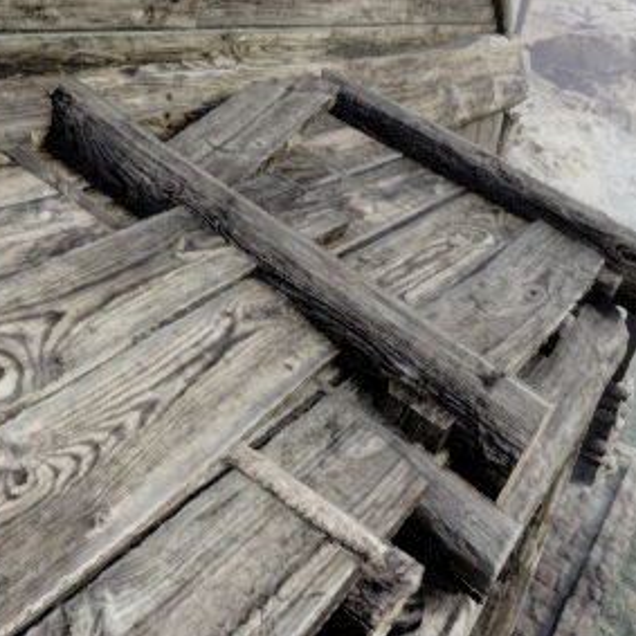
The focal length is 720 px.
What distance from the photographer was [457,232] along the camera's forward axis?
12.7ft

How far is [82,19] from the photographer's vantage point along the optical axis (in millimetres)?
2928

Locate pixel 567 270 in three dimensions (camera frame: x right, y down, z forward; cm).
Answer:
(120, -26, 386)

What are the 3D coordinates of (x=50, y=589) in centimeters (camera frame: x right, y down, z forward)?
(-56, 57, 148)

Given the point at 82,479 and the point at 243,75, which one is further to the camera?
the point at 243,75

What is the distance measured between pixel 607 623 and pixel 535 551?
6368 millimetres

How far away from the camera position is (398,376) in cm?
249

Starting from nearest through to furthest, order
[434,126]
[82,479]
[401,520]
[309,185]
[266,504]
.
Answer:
[82,479] < [266,504] < [401,520] < [309,185] < [434,126]

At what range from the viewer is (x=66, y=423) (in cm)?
177

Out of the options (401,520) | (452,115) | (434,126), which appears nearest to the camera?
(401,520)

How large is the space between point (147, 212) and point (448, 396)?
1287 mm

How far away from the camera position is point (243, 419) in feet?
6.83

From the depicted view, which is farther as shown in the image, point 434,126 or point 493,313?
point 434,126

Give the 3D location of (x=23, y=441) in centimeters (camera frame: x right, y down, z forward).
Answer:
(-71, 30, 167)

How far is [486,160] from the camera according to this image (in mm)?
4489

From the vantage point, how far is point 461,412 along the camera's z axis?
2439 millimetres

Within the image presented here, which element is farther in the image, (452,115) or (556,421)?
(452,115)

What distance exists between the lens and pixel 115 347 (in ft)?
6.72

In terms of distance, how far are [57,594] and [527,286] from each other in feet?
8.71

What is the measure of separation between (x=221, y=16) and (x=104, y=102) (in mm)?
1149

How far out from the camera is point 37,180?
8.73 ft

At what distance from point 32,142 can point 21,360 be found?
1350 millimetres

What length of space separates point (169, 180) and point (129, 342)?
882mm
